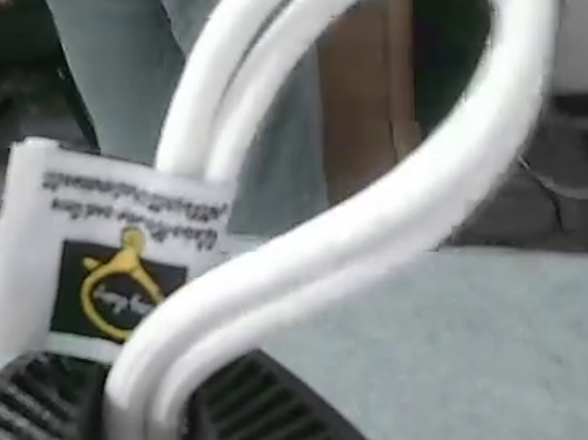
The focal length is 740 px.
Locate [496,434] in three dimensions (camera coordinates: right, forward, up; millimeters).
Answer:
(113, 443, -121)

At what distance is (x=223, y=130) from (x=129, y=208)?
0.73 inches

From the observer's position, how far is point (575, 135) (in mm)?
1677

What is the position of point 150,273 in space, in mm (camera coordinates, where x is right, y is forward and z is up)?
(-21, 107, -8)

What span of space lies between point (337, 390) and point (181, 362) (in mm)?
383

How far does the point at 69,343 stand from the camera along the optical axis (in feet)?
0.353

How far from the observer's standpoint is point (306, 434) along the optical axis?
0.098 metres

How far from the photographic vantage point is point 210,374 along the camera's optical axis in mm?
105

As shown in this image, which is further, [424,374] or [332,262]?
[424,374]

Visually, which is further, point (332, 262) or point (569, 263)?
point (569, 263)

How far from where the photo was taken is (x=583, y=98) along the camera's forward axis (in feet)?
5.697

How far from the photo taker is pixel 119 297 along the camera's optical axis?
0.107m

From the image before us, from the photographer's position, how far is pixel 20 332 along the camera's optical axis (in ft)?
0.346

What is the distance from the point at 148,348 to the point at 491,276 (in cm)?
45.2

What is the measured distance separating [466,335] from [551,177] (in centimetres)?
118.6

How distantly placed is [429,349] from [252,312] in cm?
40.4

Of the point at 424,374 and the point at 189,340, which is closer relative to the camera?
the point at 189,340

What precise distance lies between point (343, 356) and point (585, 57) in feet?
4.600

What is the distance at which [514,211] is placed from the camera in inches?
60.44

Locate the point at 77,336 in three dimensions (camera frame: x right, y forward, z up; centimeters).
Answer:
(-3.2, 10.8, -1.8)

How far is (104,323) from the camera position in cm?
10.8
